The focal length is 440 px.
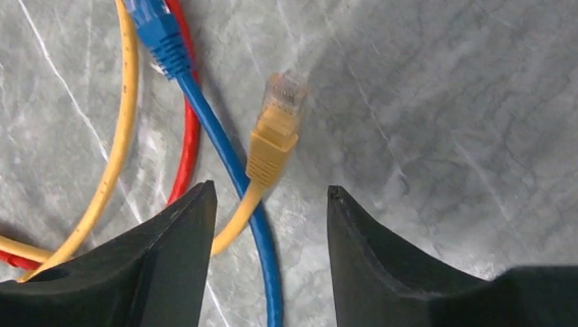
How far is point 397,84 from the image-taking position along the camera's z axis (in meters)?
0.14

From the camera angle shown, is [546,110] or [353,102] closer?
[546,110]

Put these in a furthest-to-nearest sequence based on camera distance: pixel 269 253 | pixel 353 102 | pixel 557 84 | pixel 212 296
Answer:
pixel 212 296, pixel 269 253, pixel 353 102, pixel 557 84

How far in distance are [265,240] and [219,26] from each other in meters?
0.08

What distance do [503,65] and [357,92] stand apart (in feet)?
0.15

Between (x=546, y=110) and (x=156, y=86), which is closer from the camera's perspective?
(x=546, y=110)

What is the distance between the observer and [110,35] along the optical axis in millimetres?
182

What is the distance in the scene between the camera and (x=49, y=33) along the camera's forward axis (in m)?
0.19

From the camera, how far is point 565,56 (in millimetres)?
125

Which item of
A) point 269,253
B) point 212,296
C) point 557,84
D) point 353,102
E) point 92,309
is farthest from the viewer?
point 212,296

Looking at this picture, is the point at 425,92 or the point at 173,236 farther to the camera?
the point at 425,92

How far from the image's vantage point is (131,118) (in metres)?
0.18

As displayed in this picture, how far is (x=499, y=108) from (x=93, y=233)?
0.616ft

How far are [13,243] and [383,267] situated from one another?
19.9 centimetres

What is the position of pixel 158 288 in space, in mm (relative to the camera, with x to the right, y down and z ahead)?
(-24, 23, 82)

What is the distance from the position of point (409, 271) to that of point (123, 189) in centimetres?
15.8

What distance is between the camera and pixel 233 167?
0.558 feet

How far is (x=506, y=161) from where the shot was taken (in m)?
0.14

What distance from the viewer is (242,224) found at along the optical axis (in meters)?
0.17

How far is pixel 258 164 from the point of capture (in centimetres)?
14.8

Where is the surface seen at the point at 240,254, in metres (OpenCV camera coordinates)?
(-0.020, 0.038, 0.187)

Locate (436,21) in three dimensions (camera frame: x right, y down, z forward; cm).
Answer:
(4.6, -4.4, 13.5)

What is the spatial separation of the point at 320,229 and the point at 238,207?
0.03m
